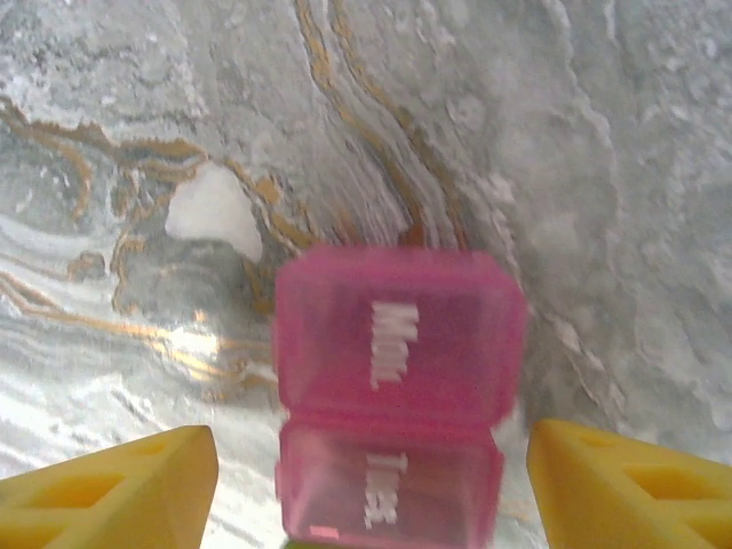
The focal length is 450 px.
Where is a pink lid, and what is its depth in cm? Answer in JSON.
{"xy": [364, 485], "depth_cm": 7.9}
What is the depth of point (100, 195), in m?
0.094
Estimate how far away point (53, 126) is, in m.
0.091
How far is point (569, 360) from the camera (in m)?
0.093
